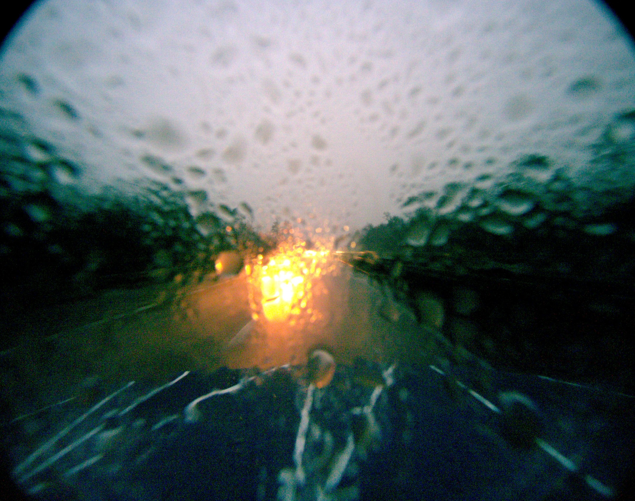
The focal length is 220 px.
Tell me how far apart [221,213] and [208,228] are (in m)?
10.3

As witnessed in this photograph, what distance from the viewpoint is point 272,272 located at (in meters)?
18.9

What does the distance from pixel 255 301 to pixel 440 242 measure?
57874 mm

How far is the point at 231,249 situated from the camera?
154 feet

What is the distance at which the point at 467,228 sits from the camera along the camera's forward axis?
142 feet

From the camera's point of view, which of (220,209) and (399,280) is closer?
(399,280)

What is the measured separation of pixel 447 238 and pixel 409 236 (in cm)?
1427

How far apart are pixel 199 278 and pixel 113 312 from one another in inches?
365

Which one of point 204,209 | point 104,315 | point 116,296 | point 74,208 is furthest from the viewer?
point 204,209

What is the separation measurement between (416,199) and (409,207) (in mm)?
3478

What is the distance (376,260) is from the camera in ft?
56.6

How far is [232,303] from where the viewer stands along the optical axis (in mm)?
7432

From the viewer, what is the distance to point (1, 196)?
12.8 m

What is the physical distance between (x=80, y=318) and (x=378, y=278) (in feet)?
36.9

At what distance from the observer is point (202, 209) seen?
60.8 metres

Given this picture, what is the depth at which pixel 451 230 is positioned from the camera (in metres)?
61.3

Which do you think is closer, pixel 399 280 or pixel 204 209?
pixel 399 280

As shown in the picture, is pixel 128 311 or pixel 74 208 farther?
pixel 74 208

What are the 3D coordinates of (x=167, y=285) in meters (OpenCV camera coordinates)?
(-8.58, 1.84, 12.69)

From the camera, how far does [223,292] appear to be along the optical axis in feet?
31.7

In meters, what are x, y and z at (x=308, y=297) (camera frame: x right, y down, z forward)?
(-0.36, 1.52, 7.69)

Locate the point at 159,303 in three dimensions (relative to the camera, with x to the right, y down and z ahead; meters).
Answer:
(-5.65, 1.79, 7.92)

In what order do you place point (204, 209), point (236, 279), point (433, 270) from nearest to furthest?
point (433, 270) → point (236, 279) → point (204, 209)
